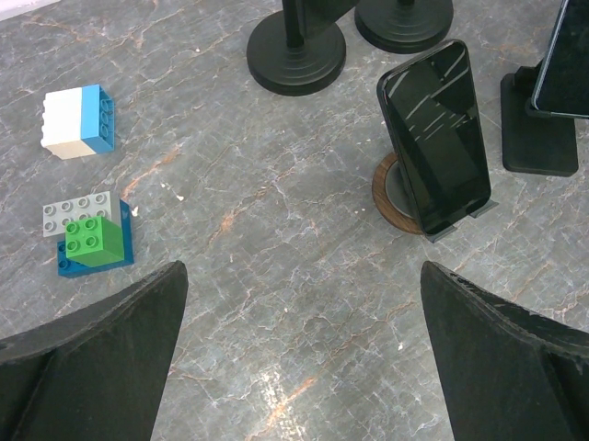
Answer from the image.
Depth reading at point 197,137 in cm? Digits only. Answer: 43.1
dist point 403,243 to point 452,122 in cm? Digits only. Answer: 12.8
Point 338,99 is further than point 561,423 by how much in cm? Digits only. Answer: 36.7
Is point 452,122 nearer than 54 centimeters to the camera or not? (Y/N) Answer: Y.
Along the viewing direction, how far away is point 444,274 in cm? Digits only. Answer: 12.4
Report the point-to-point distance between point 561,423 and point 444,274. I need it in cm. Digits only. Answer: 6.1
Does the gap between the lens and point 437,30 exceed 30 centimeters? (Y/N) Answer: Y.
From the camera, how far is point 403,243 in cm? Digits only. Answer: 37.5
